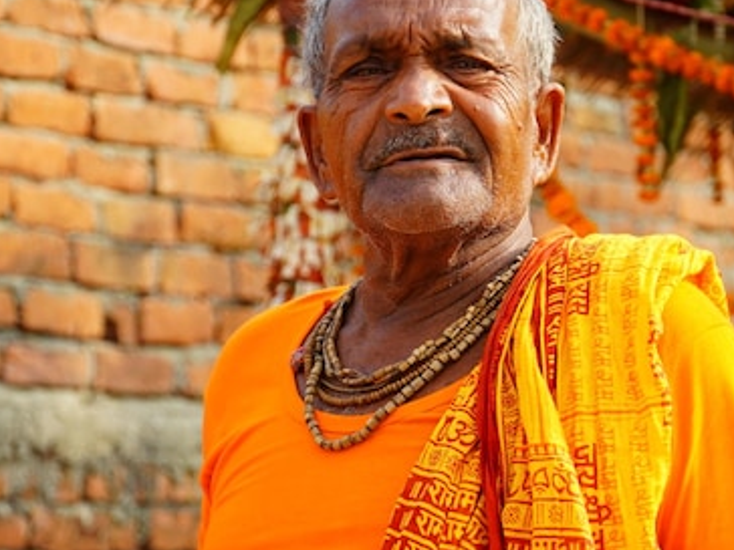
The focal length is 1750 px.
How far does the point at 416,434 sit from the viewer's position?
178cm

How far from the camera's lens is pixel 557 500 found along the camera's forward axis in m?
1.58

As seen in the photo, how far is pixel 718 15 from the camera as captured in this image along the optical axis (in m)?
3.16

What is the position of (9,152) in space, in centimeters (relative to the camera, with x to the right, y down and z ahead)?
(-74, -25, 366)

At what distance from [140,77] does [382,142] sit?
6.87 ft

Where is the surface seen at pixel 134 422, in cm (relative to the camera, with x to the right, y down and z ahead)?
(-50, 32, 379)

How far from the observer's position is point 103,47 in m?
3.81

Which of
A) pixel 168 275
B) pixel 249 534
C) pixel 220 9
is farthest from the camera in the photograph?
pixel 168 275

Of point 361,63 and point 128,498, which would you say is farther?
point 128,498

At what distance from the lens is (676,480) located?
5.35ft

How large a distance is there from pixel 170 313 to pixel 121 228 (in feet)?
0.72

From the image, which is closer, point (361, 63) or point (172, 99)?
point (361, 63)

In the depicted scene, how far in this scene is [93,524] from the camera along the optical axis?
146 inches

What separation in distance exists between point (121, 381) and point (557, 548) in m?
2.31

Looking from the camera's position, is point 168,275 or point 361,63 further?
point 168,275

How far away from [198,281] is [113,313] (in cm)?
23

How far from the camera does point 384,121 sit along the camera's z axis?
184 centimetres

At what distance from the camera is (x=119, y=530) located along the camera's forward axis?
3763 mm

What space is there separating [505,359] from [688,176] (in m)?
3.44

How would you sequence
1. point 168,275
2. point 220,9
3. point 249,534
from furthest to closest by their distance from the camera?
point 168,275 → point 220,9 → point 249,534

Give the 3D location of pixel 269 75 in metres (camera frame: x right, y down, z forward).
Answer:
(-0.23, -0.46, 4.07)

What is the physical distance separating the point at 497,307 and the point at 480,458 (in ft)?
0.75

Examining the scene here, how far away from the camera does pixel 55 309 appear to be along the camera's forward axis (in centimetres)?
369
